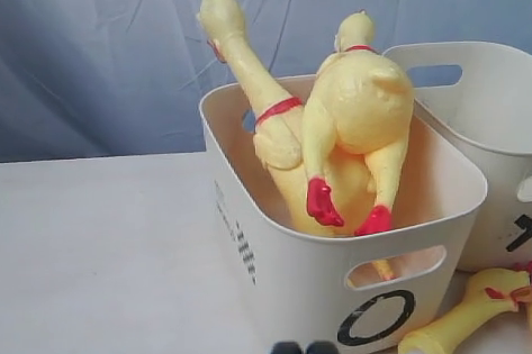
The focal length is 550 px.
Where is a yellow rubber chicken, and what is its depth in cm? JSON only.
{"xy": [360, 103], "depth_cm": 41.7}
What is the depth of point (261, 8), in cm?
74.5
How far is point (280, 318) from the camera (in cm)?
41.3
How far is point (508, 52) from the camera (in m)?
0.641
